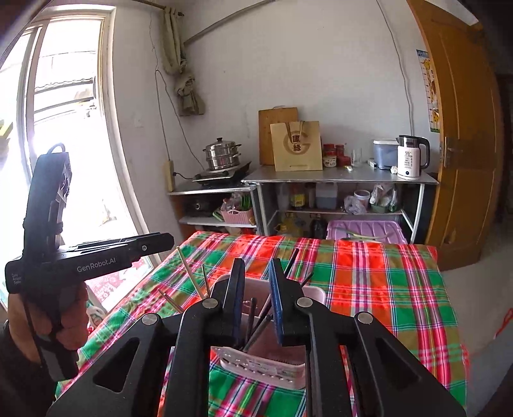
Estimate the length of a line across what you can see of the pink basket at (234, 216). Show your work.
Real size: about 22.0 cm
Opposite edges: (223, 218), (254, 216)
Apparent size = sqrt((254 - 223)^2 + (218 - 216)^2) = 31 px
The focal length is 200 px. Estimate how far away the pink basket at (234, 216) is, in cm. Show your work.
Distance = focal length * real size / apparent size = 200 * 22.0 / 31 = 141.9 cm
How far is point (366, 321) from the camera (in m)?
0.062
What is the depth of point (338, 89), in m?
1.122
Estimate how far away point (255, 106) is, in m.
1.400
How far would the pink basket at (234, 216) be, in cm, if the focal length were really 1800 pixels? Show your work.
Distance = focal length * real size / apparent size = 1800 * 22.0 / 31 = 1277.4 cm
